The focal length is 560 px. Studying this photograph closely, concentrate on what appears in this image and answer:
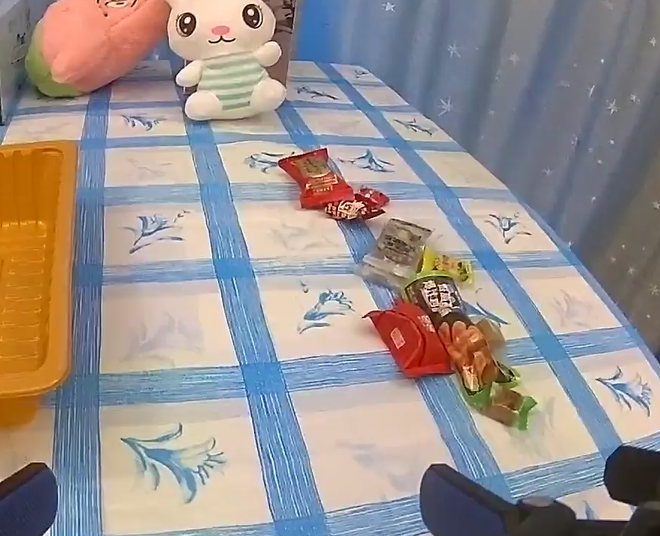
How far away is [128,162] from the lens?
530mm

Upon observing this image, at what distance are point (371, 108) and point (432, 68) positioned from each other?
26.2 cm

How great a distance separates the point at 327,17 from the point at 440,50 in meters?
0.20

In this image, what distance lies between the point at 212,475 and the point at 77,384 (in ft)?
0.35

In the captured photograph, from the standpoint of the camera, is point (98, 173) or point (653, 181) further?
point (653, 181)

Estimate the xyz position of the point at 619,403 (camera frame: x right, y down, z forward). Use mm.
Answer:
(236, 100, 396)

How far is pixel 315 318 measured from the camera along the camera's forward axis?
40.5cm

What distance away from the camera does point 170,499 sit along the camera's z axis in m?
0.27

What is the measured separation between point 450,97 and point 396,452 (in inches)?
31.28

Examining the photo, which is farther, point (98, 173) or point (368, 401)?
point (98, 173)

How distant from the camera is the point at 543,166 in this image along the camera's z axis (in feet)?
3.57

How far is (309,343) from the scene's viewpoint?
0.38 m

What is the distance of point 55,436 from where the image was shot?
282 mm

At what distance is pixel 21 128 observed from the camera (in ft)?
1.85

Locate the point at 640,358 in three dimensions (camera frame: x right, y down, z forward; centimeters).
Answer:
(28.5, 7.2, 44.5)

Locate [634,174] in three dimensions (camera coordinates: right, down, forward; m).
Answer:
(0.696, -0.226, 1.123)

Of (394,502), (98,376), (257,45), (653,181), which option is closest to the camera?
(394,502)

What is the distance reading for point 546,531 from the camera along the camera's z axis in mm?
76

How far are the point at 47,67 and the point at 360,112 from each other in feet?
1.34

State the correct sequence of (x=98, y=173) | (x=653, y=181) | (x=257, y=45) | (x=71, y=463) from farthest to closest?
1. (x=653, y=181)
2. (x=257, y=45)
3. (x=98, y=173)
4. (x=71, y=463)

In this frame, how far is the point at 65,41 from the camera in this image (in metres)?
0.59

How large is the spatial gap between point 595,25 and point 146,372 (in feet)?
3.29

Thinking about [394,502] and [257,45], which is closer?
[394,502]
